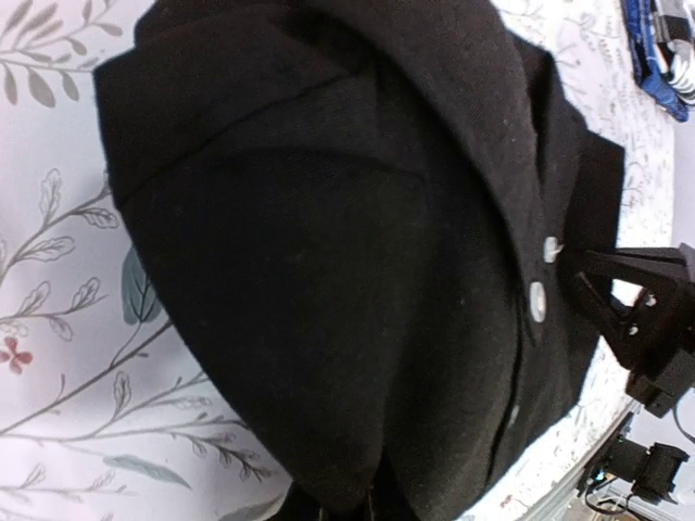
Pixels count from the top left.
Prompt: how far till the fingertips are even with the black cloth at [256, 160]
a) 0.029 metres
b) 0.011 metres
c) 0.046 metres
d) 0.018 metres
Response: a) 0.029 metres

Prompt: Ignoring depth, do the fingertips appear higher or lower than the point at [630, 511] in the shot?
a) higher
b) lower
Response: a) higher

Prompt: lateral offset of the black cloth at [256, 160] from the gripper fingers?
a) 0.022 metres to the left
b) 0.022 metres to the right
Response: a) 0.022 metres to the left

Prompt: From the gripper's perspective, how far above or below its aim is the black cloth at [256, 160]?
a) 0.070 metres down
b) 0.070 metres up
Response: b) 0.070 metres up

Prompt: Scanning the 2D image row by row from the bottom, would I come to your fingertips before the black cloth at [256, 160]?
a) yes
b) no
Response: a) yes

